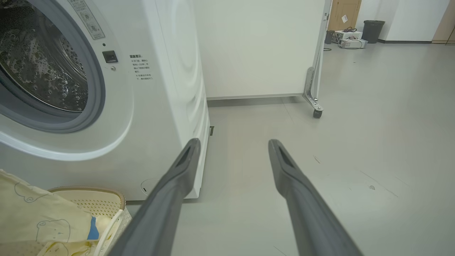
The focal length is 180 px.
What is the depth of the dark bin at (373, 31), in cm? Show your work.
True size: about 24.6 cm
Opposite edges: (362, 30), (380, 32)
Apparent size = sqrt((380 - 362)^2 + (32 - 30)^2) = 18 px
Distance from the camera = focal length * true size / apparent size = 180 * 24.6 / 18 = 246.0 cm
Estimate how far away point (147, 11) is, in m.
0.260
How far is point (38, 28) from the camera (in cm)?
51.8
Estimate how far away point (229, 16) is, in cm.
78.5
